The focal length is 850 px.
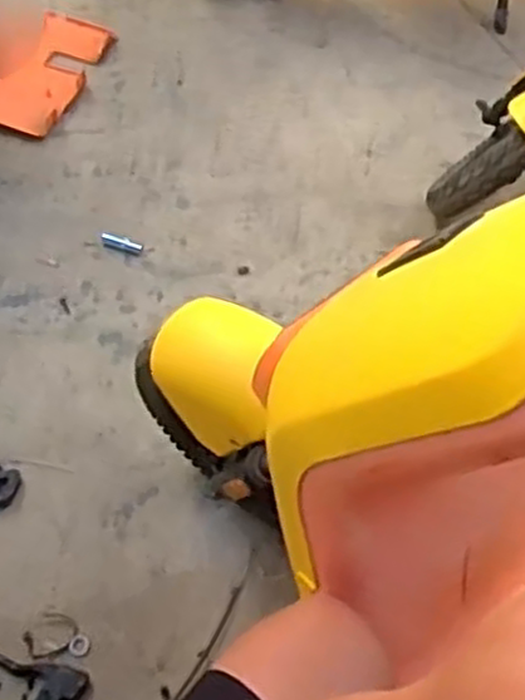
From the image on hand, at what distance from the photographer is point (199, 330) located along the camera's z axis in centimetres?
96.7

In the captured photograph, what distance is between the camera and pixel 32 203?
153.1 centimetres

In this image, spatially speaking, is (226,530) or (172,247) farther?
(172,247)

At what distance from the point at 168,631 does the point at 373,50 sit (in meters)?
1.48

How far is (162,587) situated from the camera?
1.19 m

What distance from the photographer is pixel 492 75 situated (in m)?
2.03

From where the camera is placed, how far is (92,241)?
58.80 inches

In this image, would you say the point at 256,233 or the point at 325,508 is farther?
the point at 256,233

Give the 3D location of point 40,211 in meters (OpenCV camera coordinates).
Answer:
(-0.407, -0.254, 1.524)

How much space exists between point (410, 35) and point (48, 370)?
1.34m

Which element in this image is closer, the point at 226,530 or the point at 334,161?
the point at 226,530

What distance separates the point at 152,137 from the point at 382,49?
70.8cm

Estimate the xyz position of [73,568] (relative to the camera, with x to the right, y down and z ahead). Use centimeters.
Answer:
(-25.4, 29.0, 116.6)

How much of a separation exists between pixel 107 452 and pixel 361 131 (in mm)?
934

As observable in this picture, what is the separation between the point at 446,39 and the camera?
6.863 feet

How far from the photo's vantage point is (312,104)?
72.99 inches

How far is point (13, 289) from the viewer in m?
1.40

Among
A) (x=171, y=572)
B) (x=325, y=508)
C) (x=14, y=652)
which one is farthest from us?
(x=171, y=572)

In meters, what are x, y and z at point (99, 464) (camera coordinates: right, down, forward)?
(-0.237, 0.165, 1.250)

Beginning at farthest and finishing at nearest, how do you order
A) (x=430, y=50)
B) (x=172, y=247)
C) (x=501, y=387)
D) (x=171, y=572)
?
(x=430, y=50), (x=172, y=247), (x=171, y=572), (x=501, y=387)

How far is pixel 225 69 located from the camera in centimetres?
189.1

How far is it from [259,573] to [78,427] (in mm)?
333

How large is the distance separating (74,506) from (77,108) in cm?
90.4
